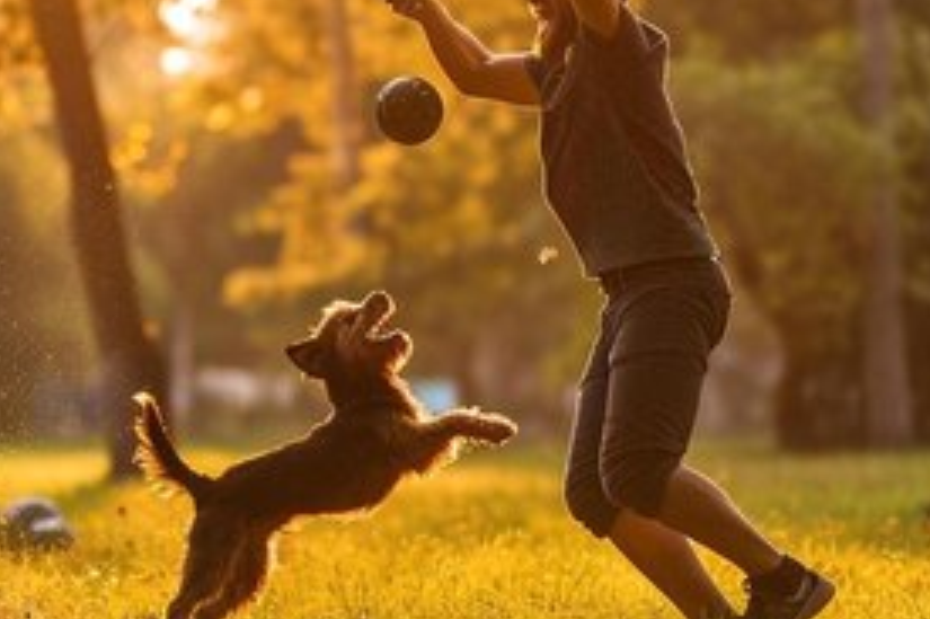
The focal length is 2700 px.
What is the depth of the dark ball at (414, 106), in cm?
892.2
